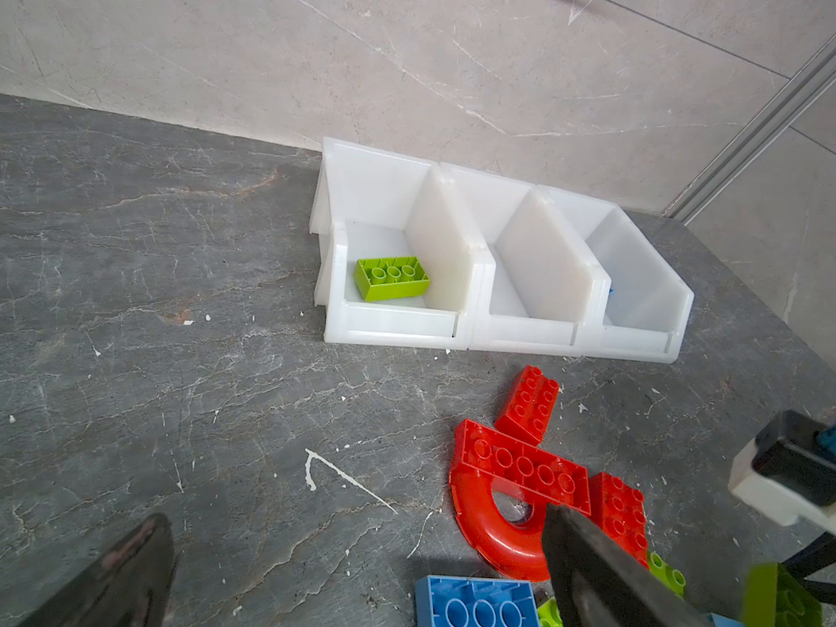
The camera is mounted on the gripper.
<question>If the gripper has to get away from the blue lego at (x=475, y=615), which way should it move vertically in the image, down or up?</question>
<answer>up</answer>
<question>Which way in the image, up or down, should the robot move the lime green brick at (x=389, y=277) to put it at the blue lego at (x=475, y=615)?</question>
<answer>down</answer>
<question>Answer farther or closer: relative to the camera, which way must the blue lego at (x=475, y=615) move to reach the lime green brick at (x=389, y=277)?</question>
<answer>farther</answer>
<question>From the camera's perspective, does the hand sit right or left of the lime green brick at (x=389, y=277)?</question>
<answer>left</answer>
